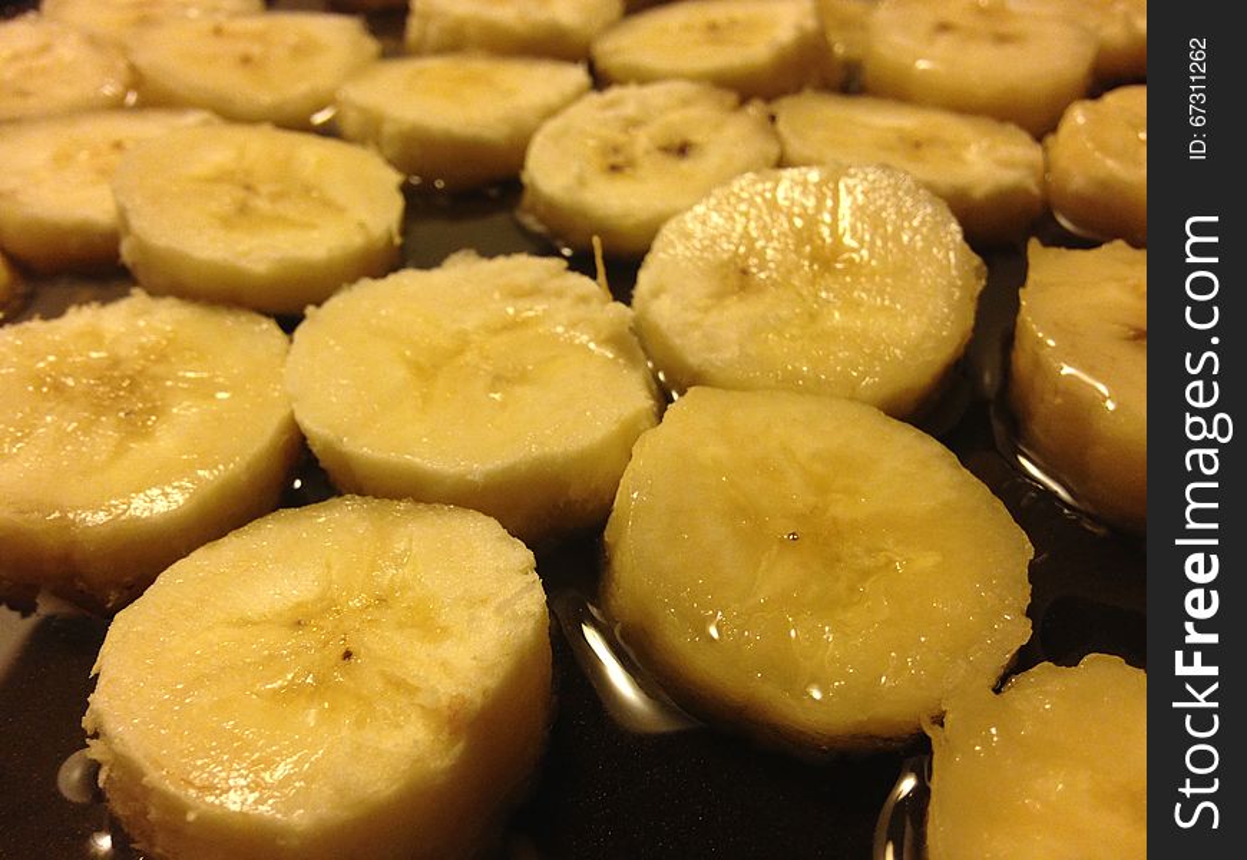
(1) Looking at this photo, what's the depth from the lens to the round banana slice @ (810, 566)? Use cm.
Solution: about 10.1 centimeters
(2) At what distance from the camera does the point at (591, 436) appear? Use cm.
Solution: about 11.2 centimeters
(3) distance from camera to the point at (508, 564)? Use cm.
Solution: about 10.1 centimeters
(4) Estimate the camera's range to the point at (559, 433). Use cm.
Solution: about 11.2 centimeters
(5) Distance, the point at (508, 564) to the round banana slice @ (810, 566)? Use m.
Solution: about 0.021 meters
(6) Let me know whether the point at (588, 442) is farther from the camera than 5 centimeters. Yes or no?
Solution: yes
